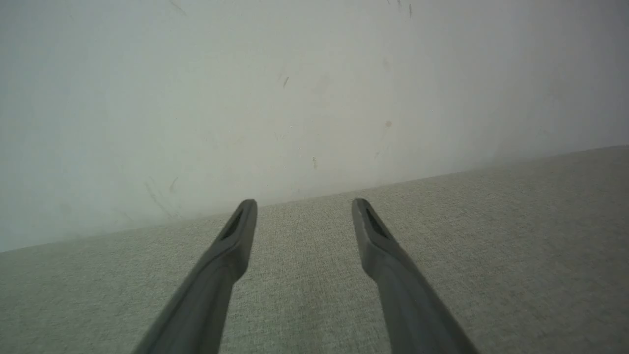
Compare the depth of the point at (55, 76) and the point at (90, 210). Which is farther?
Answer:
Checking the point at (55, 76) against the point at (90, 210), the farther from the camera turns out to be the point at (90, 210).
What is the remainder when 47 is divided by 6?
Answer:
The remainder is 5
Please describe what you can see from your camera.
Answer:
Two dark gripper fingers reach up from the bottom of the view, with a gap between them. Behind them is a plain, grey, finely textured surface that meets a pale wall with a few scuffs and marks. There are no loose objects in clear view.
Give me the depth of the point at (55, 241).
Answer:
From the viewpoint of this photo, the point at (55, 241) is 13.8 inches away.
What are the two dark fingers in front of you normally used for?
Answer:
Gripping and holding objects
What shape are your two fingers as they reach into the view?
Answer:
Long and narrow, with rounded tips
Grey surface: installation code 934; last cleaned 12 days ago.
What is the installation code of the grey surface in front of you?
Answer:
The grey surface's installation code is 934.
